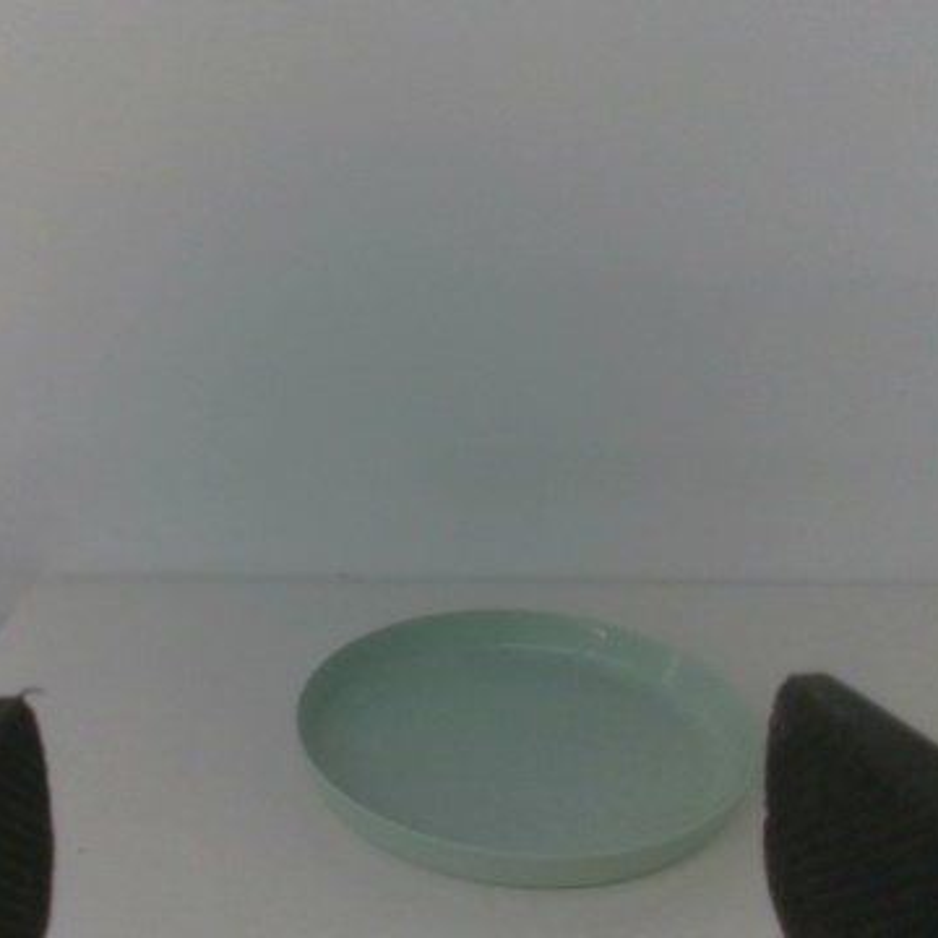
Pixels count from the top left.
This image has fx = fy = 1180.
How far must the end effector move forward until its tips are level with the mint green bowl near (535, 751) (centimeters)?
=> Around 32 centimeters forward.
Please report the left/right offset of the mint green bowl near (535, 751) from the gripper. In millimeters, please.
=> Approximately 66 millimeters right.
